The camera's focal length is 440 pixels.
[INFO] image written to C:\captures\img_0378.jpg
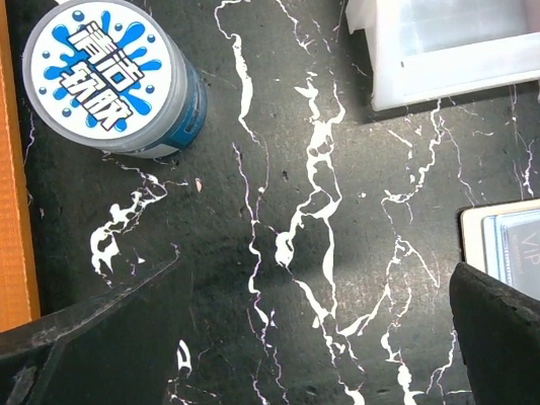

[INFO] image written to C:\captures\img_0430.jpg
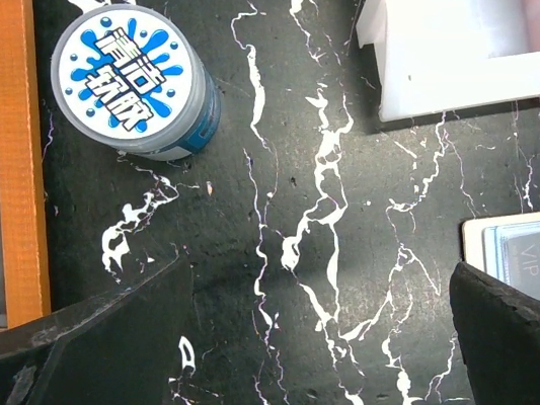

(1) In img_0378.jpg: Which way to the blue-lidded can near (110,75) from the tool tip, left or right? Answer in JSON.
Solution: {"answer": "left"}
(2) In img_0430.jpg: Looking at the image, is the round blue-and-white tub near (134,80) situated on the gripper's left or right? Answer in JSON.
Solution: {"answer": "left"}
